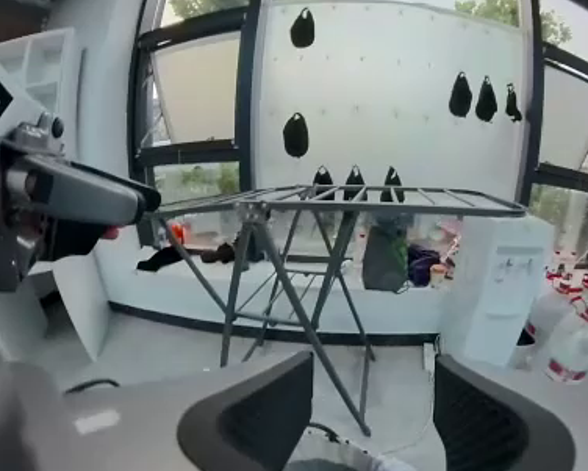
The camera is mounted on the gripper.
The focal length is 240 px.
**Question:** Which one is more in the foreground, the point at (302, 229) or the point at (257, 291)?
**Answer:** the point at (257, 291)

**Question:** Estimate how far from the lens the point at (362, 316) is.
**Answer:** approx. 1.16 metres

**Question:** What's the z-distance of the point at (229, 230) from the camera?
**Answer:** approx. 1.68 metres

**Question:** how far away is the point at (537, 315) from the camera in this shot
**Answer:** approx. 0.74 metres

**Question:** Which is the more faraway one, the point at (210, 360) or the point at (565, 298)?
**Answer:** the point at (210, 360)

